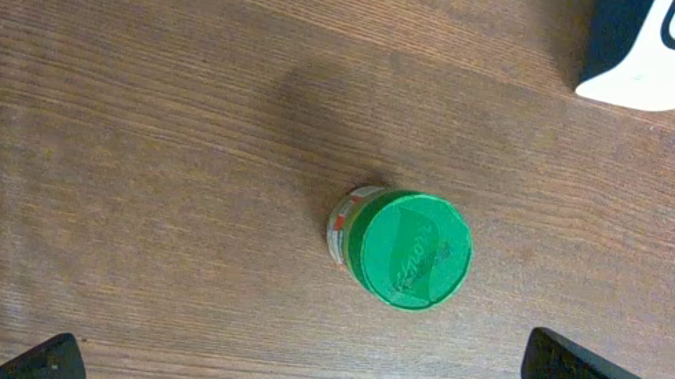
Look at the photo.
How far is pixel 209,96 from where the picture was taken?
Answer:
29.6 cm
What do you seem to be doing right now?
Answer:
I seem to be reaching down towards a small container with a green lid, perhaps to pick it up.
I want to know how far pixel 179,260 is from the camera.
Answer:
29.6 cm
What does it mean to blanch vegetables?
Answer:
Boil them briefly, then chill in ice water.
Which sits further from the lens, pixel 496,378 or pixel 66,6?
Answer:
pixel 496,378
Camera-to-green-lidded jar seen at 408,246 range?
Answer:
24.6 cm
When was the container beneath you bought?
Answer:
I can't tell from a photo.
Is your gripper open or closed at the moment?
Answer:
It's open.
